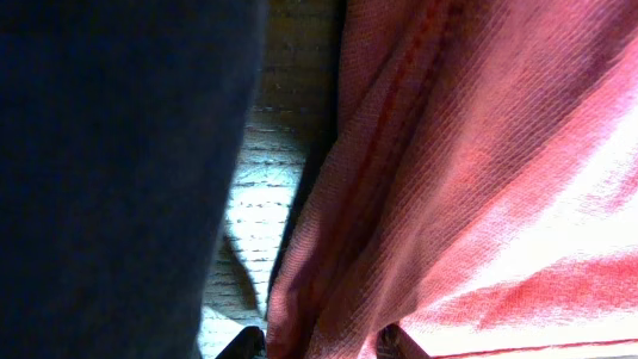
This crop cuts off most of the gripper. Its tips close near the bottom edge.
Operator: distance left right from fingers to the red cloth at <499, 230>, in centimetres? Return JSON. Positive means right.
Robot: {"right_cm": 4.6}
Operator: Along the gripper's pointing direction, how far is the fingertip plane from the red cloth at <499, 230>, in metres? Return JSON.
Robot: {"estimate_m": 0.016}
